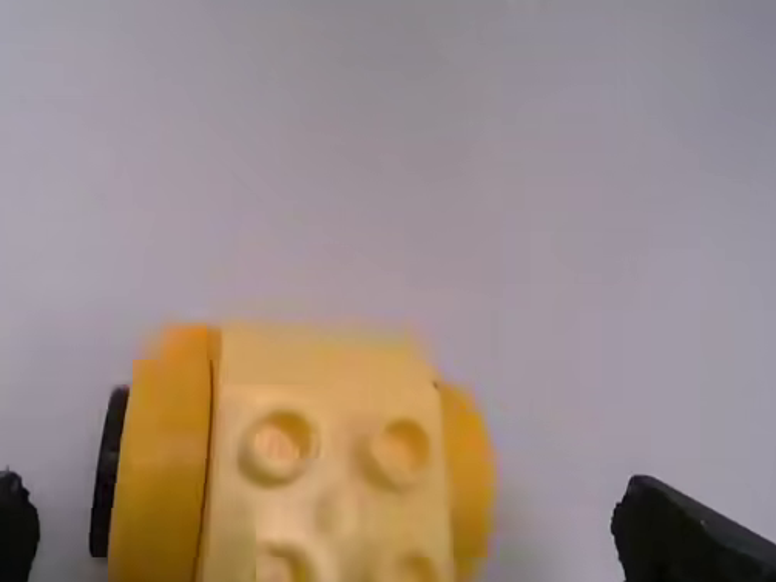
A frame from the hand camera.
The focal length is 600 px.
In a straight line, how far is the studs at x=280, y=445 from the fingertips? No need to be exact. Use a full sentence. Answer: The studs at x=280, y=445 is located 2 centimetres from the end effector's fingertips.
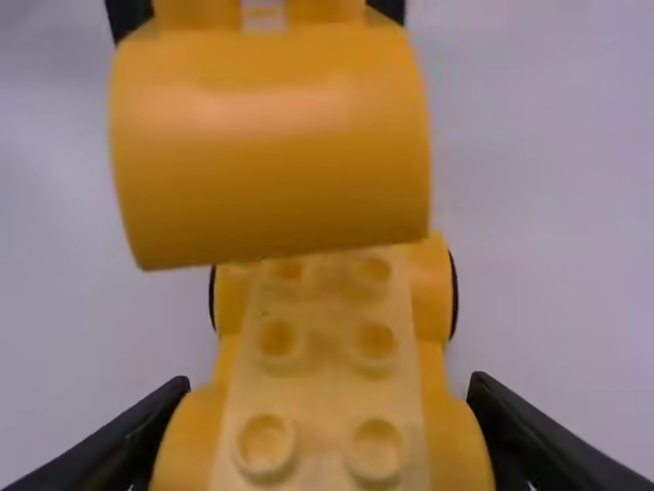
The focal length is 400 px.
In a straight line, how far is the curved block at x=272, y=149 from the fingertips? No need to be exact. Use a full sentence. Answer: The curved block at x=272, y=149 is located 7 centimetres from the end effector's fingertips.
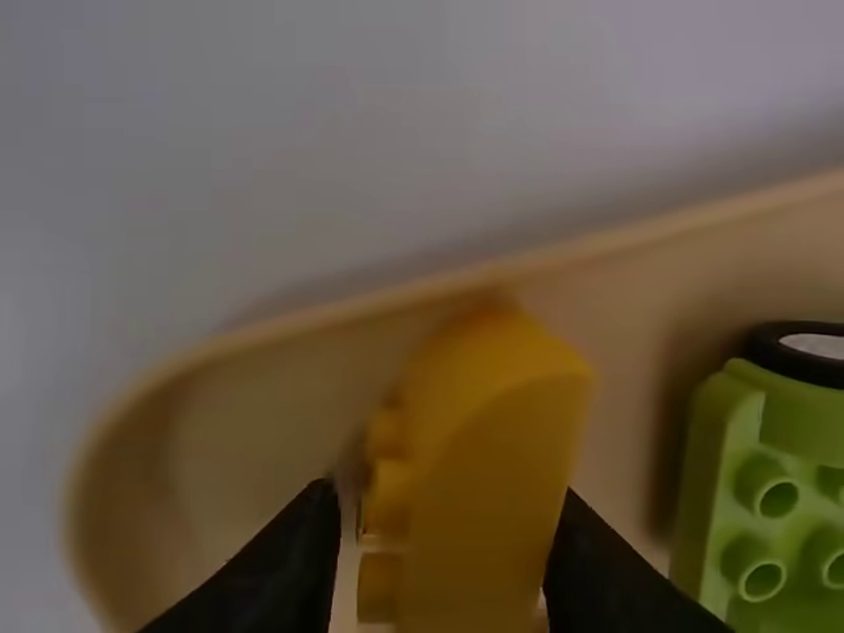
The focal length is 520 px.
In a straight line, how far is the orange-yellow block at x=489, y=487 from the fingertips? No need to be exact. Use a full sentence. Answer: The orange-yellow block at x=489, y=487 is located 3 centimetres from the end effector's fingertips.
